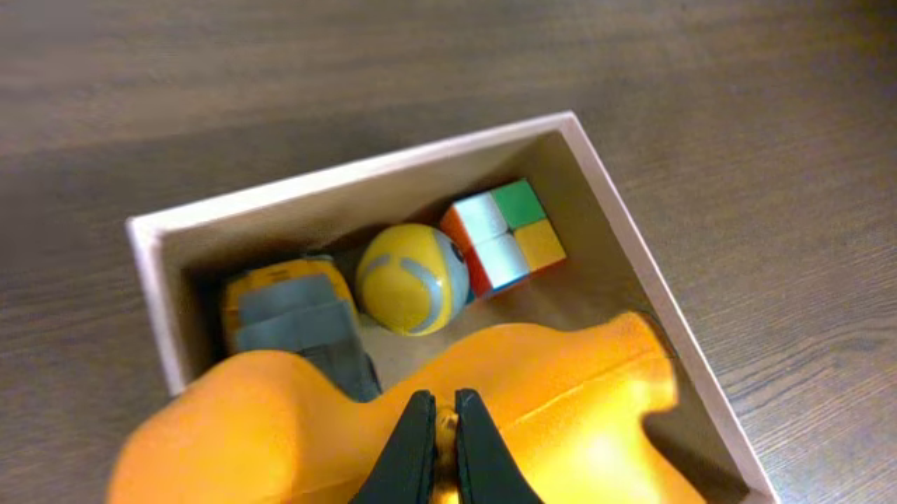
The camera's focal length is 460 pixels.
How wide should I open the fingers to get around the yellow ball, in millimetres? approximately 54 millimeters
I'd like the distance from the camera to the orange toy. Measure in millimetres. approximately 105 millimeters
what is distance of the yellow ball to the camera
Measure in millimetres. approximately 215 millimeters
